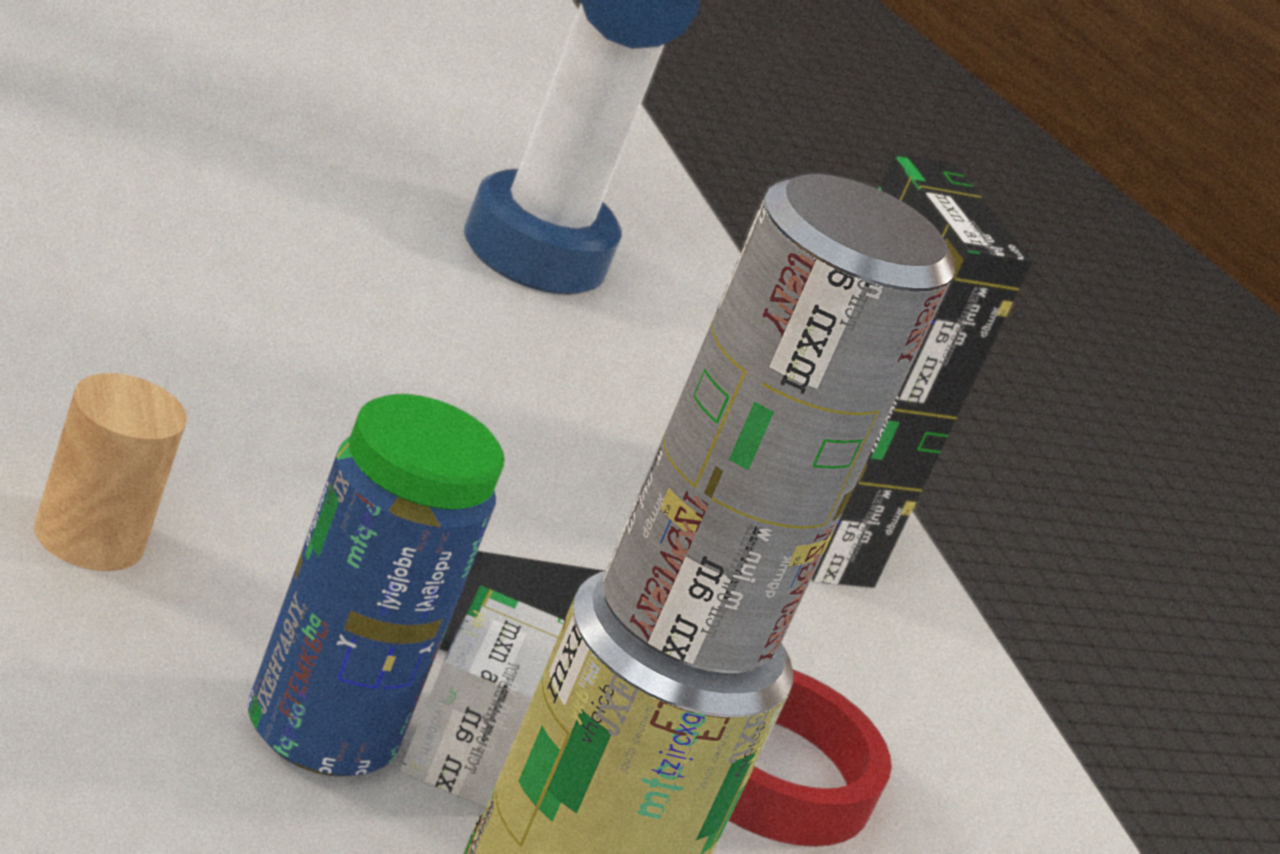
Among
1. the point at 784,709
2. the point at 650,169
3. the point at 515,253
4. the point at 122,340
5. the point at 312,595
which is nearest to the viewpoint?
the point at 312,595

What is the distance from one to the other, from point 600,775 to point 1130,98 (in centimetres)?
334.7

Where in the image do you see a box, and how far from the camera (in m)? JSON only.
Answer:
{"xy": [481, 696], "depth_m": 1.113}

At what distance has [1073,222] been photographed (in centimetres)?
385.5

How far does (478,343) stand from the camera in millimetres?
1466

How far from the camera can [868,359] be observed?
0.721 meters

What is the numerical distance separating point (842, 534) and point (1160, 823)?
1368 millimetres

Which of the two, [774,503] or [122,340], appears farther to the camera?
[122,340]

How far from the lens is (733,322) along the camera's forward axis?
73.1 cm

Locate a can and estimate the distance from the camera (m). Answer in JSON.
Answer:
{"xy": [775, 422], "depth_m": 0.730}

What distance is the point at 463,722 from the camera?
1.120 meters

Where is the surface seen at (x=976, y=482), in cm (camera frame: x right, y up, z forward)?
(37.0, -6.1, 309.5)

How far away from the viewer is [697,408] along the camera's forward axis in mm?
744

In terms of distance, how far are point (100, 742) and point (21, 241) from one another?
382mm

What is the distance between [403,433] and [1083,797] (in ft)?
1.362

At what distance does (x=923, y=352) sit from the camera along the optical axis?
4.319ft

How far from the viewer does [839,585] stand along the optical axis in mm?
1387

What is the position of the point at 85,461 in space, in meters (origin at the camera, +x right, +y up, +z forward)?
(-0.228, -0.014, 1.154)
